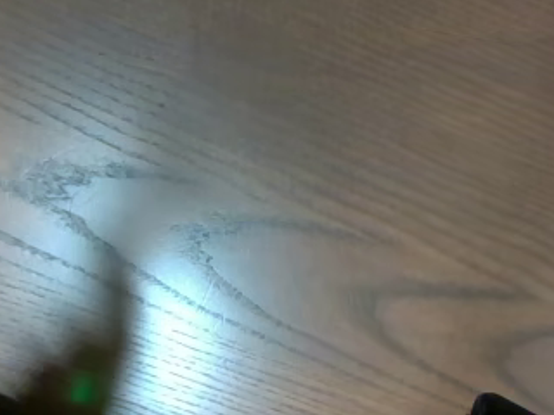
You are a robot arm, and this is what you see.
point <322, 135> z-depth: 32 cm
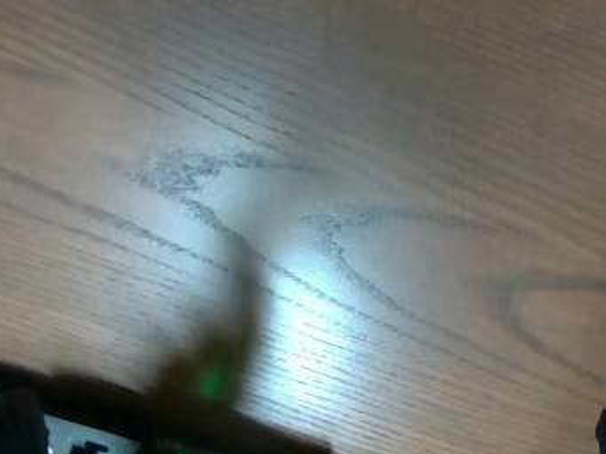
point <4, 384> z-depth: 39 cm
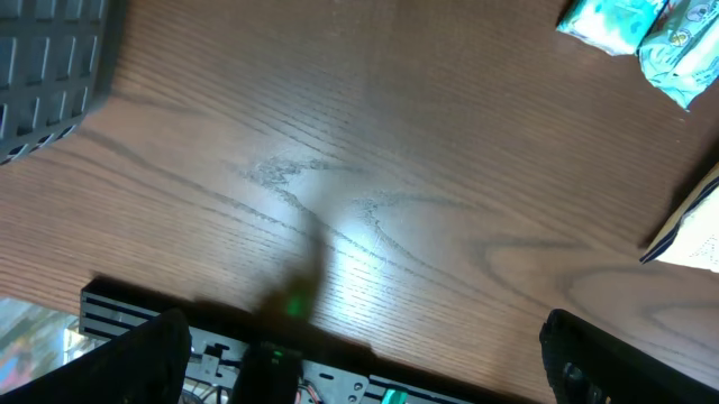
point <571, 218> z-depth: 33 cm
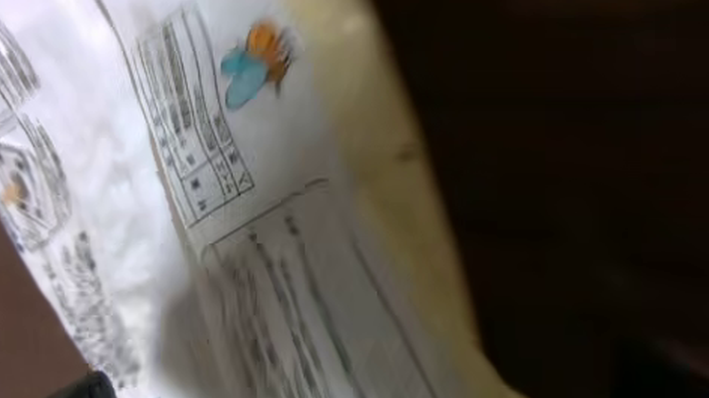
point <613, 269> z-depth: 11 cm
